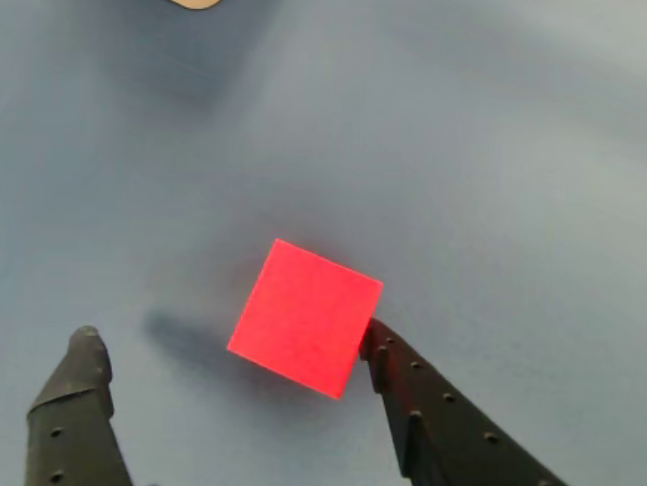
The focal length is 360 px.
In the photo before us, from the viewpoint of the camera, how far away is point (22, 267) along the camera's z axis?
14.3 centimetres

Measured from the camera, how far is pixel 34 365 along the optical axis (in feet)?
0.465

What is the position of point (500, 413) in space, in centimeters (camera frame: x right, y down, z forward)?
(7.0, 6.7, 15.7)

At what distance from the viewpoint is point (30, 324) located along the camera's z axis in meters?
0.143

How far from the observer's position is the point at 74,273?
14.5 centimetres

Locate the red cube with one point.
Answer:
(305,314)

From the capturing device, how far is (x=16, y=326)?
142 mm

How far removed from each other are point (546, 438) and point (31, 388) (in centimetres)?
20.7

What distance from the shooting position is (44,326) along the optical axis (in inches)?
5.63

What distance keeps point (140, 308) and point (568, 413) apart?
17.9 centimetres

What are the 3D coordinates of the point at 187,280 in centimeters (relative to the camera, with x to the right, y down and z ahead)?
(-5.7, 1.6, 14.9)

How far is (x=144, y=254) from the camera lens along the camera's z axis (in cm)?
14.8

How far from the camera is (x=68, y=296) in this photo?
144 millimetres
